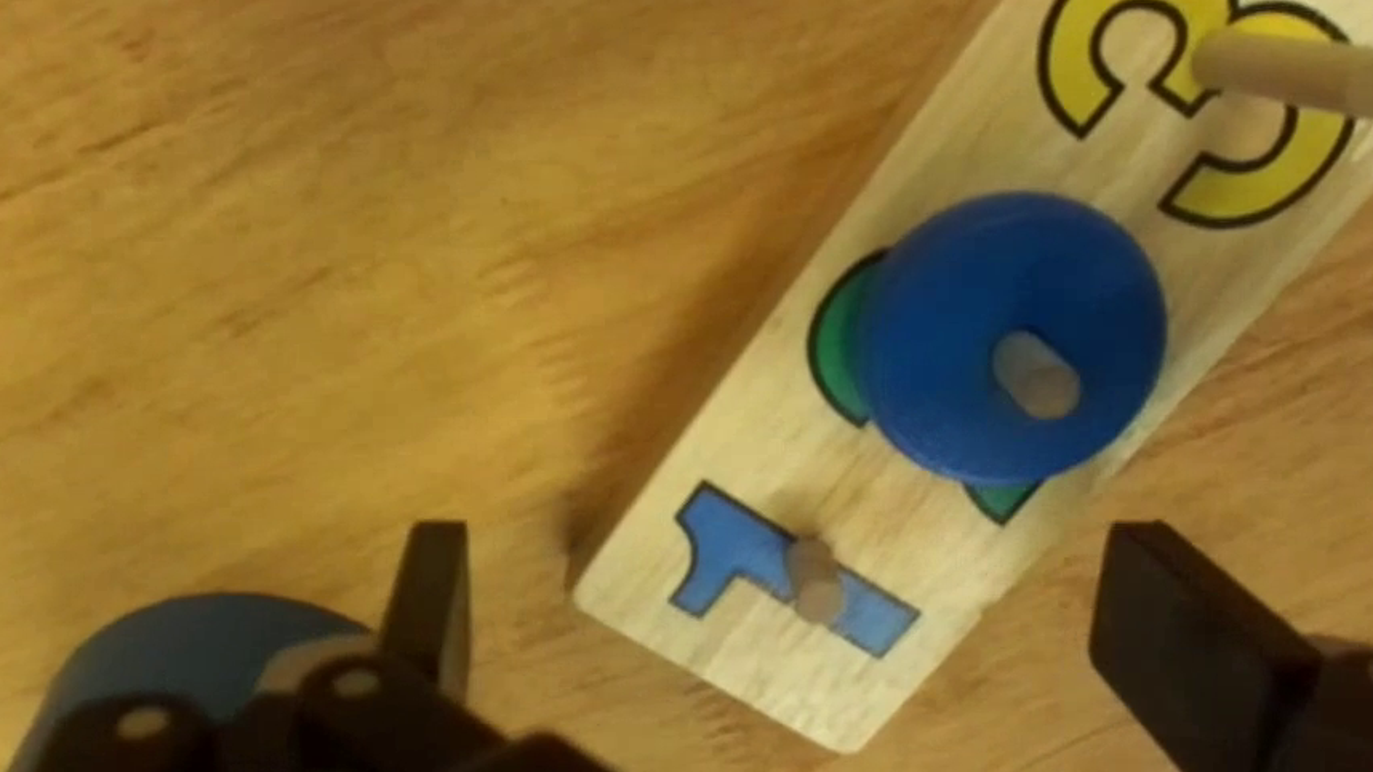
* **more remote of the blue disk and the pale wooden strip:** the pale wooden strip
